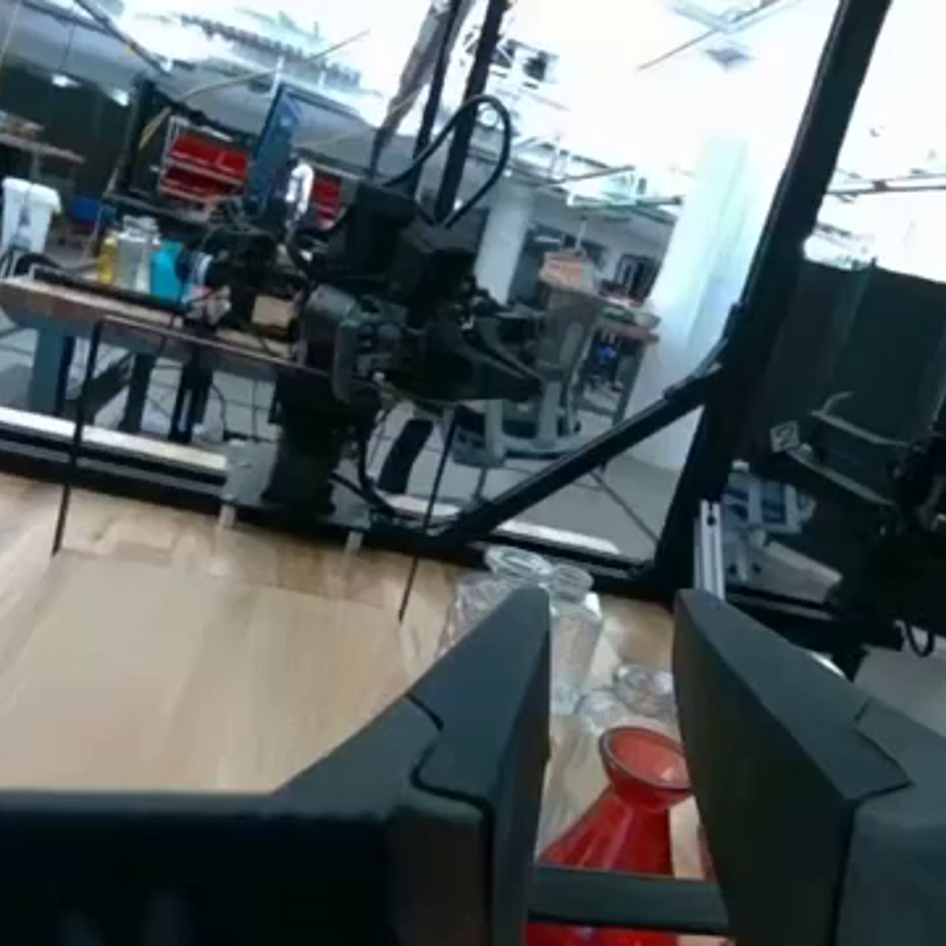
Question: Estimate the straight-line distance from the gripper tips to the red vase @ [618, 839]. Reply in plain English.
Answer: From the fingertips, the distance to the red vase @ [618, 839] comes to 24.7 cm.

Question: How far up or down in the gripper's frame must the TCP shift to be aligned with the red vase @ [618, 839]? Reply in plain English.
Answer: The up/down offset of the red vase @ [618, 839] from the tool axis, in the tool frame, is 18.5 cm down.

